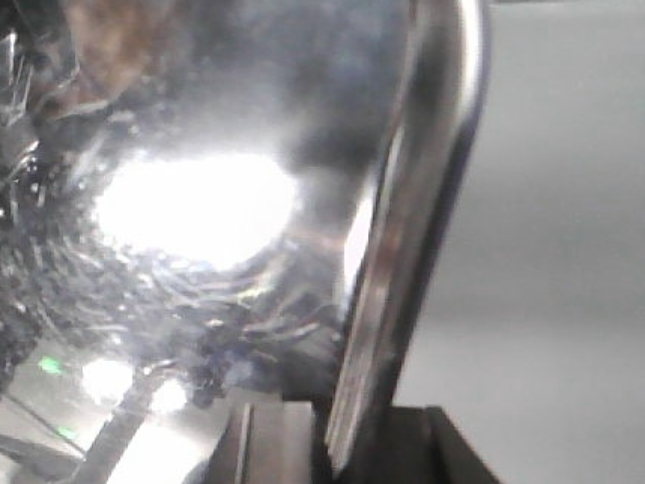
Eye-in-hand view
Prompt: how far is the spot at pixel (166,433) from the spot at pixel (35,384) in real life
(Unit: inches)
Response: 1.4

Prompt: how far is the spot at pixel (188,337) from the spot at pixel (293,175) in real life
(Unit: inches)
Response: 1.7

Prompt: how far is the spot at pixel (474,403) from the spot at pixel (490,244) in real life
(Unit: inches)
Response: 8.5

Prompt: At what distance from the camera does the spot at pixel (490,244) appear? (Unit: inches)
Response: 39.3

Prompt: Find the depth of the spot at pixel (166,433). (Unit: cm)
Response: 16.8

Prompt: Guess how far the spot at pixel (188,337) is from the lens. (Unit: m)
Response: 0.158

